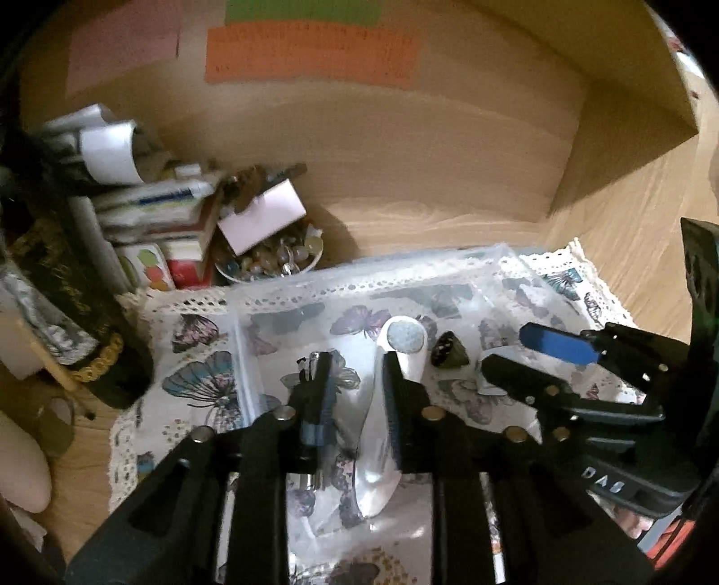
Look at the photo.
the pale pink box near 263,216-point 403,356 closer to camera: Point 403,356.
point 530,90-point 443,389 closer to camera: Point 443,389.
point 537,236-point 353,466 closer to camera: Point 353,466.
point 559,218-point 314,58 closer to camera: Point 314,58.
d(the pale pink box near 263,216, point 353,466): 200 mm.
point 443,389 → point 537,236 length: 394 mm.
